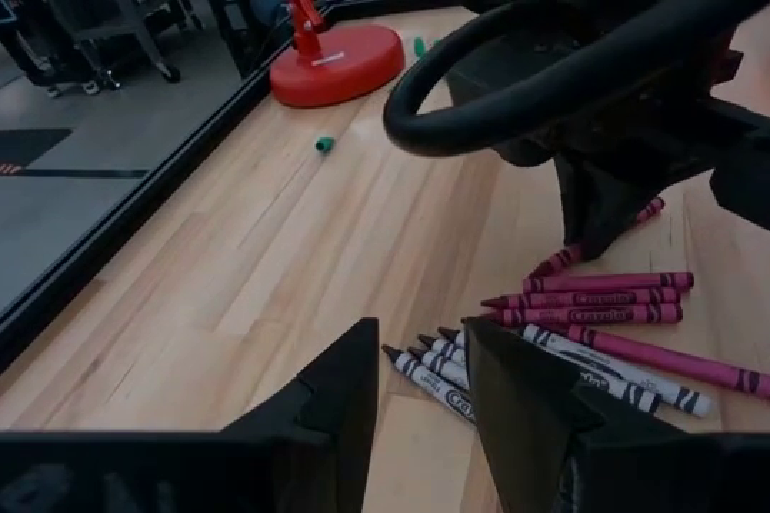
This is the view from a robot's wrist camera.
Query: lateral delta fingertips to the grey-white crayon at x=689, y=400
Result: 4 in to the right
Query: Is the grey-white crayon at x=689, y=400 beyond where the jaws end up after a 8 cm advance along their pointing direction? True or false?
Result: false
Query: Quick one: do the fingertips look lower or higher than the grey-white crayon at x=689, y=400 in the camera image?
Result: higher
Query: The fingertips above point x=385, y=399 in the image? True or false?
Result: true
